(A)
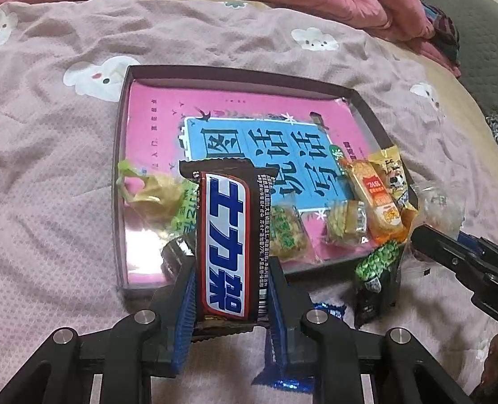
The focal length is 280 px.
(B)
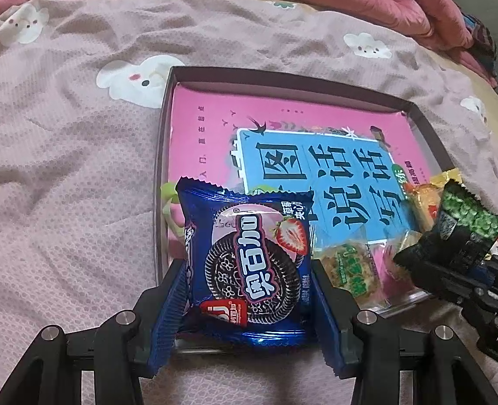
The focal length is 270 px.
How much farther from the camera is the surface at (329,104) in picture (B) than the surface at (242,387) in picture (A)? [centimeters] 12.2 centimetres
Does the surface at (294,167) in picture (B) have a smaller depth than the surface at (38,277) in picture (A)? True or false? false
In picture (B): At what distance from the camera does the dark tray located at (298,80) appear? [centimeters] about 25.6 centimetres
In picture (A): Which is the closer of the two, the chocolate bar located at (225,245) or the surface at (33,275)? the chocolate bar located at (225,245)
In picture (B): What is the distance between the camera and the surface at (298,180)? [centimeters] about 21.6 centimetres
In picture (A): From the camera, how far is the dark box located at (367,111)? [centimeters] about 33.7 centimetres
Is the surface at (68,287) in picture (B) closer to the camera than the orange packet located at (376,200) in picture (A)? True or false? true
